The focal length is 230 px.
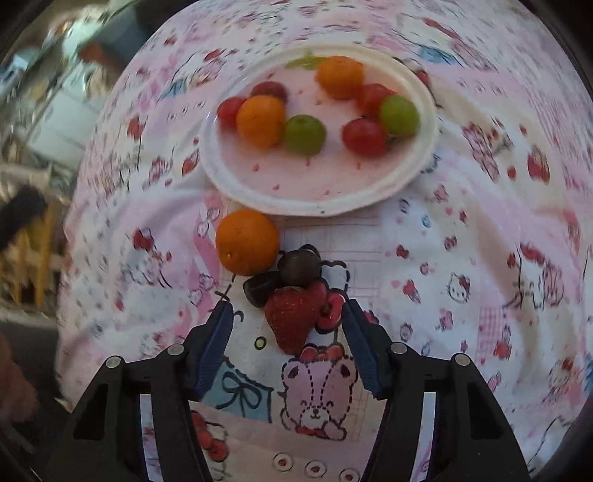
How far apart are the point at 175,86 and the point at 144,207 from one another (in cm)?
17.3

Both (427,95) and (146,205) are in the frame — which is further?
(146,205)

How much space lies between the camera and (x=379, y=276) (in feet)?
0.437

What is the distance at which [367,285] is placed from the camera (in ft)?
0.439

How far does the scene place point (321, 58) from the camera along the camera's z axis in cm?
17.4

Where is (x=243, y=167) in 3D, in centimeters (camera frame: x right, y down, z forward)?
(-3.6, -6.5, 17.8)

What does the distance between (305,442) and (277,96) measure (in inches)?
10.27

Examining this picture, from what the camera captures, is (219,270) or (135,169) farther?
(135,169)

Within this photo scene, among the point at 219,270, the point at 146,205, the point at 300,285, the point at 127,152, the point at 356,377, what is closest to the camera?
the point at 356,377

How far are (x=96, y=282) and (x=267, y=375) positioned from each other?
0.760 feet

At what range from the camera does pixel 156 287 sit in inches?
6.87

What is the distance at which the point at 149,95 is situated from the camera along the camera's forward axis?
23.3 cm

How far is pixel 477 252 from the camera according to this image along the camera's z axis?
4.26 inches

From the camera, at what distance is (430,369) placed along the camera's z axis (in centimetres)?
6.3

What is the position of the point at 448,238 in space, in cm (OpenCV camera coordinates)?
(10.4, -0.5, 12.0)

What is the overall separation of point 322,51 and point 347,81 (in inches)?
2.63

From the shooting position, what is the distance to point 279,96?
17.1 centimetres

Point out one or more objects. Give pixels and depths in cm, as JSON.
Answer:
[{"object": "strawberry", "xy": [291, 321], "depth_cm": 12.1}, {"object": "white plate", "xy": [297, 202], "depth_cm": 14.4}]
